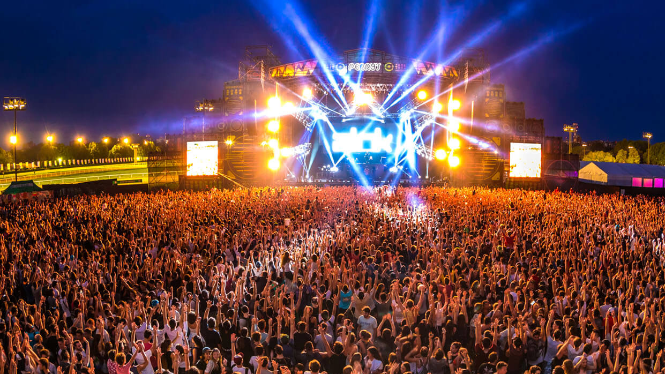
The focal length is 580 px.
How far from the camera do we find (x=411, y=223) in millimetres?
15329

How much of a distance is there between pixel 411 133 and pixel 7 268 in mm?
28521

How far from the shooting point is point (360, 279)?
934 cm

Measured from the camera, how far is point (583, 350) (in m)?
6.03

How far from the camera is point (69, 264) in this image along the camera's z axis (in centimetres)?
1100

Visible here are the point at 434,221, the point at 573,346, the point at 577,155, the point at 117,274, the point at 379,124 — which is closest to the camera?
the point at 573,346

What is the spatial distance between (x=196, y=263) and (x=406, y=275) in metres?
3.74

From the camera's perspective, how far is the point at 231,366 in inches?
237

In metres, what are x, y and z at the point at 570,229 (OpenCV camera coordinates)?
(6.00, 1.05, 14.24)

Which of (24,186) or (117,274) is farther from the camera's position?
(24,186)

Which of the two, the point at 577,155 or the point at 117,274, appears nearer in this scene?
the point at 117,274

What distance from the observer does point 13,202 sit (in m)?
20.6

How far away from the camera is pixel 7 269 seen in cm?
1093

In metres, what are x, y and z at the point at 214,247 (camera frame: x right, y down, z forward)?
(-2.49, 1.28, 12.50)

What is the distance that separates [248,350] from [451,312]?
8.87ft

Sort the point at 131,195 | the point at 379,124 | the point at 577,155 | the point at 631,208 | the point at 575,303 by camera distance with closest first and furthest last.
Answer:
the point at 575,303
the point at 631,208
the point at 131,195
the point at 379,124
the point at 577,155

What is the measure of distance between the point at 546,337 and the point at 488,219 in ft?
30.6

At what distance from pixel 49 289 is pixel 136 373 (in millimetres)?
3849

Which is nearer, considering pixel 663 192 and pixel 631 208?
pixel 631 208

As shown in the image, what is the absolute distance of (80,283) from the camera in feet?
31.6

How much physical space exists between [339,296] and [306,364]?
2082 millimetres

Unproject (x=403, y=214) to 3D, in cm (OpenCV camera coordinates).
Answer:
(217, 83, 1747)

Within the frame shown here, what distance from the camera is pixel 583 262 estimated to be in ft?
35.3
